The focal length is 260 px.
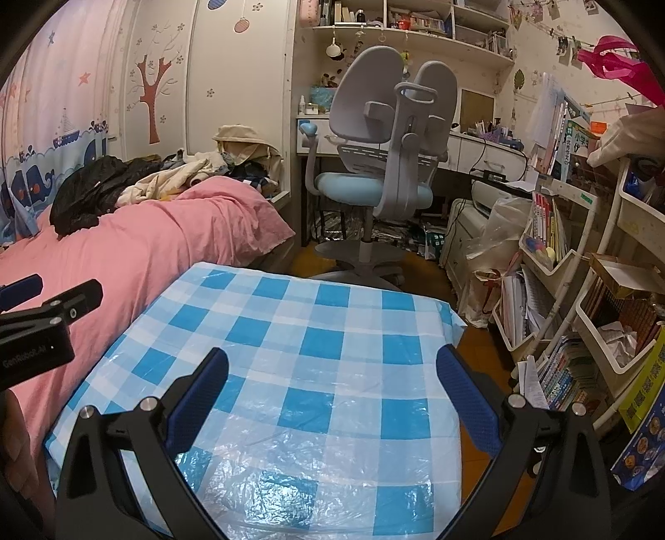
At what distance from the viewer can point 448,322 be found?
1.338 feet

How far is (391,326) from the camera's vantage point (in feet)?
1.270

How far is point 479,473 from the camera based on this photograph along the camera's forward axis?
49.4 centimetres

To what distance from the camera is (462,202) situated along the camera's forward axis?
121.1 cm

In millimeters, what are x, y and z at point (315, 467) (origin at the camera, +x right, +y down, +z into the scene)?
(-16, 190, 204)

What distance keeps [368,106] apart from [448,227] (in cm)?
97.2

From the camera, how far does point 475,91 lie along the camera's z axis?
3.934ft

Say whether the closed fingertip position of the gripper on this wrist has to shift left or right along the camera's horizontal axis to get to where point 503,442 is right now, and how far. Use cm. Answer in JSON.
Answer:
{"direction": "right", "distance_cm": 4.8}

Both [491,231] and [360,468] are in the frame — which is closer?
[360,468]

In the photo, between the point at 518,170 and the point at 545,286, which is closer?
the point at 545,286

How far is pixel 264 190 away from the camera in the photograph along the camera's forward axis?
2.915ft

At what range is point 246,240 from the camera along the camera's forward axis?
0.722 metres

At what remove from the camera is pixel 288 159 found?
1.155 meters

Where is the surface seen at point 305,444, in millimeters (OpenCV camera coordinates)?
(-27, 175, 228)

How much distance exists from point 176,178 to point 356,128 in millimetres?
675

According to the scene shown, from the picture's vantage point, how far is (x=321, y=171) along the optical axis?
1.719m

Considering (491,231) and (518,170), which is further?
(518,170)

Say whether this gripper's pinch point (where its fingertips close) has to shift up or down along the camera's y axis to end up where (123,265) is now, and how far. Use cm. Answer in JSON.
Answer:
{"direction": "up", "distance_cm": 6.2}

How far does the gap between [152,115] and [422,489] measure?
196.1 centimetres

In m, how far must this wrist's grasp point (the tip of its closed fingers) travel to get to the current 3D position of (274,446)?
0.179

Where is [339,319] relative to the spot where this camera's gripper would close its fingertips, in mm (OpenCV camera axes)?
(12, 29, 272)

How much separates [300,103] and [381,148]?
71.4cm

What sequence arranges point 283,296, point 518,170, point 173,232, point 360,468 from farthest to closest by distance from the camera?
1. point 518,170
2. point 173,232
3. point 283,296
4. point 360,468

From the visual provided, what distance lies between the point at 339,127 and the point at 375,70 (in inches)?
8.13

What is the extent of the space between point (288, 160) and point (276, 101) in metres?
0.326

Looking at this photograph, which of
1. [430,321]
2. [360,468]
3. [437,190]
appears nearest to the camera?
[360,468]

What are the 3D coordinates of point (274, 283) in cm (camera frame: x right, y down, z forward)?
(-10.5, 1.1, 47.4)
